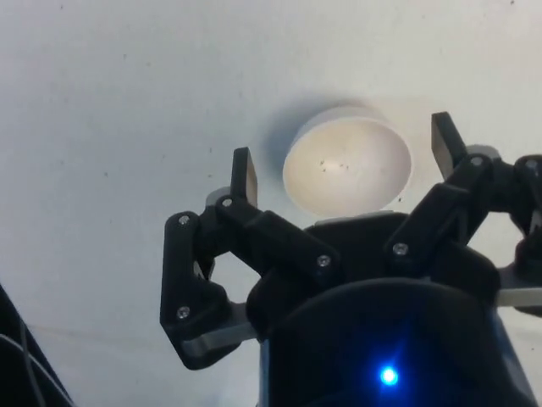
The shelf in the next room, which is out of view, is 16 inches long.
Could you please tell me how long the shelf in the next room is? 16 inches
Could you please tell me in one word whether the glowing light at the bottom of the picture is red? Blue
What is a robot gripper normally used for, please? Grasping and moving objects
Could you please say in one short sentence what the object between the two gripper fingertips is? It is a small white cup or bowl.
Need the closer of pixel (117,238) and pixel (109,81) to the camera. pixel (109,81)
